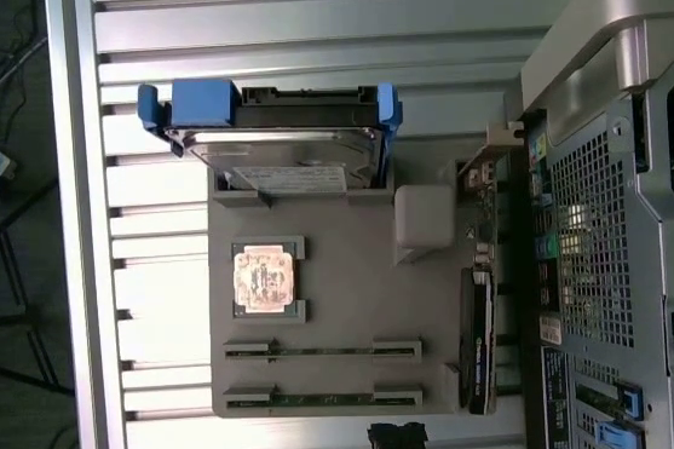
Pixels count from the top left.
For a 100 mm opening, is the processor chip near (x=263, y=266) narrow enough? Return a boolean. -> True
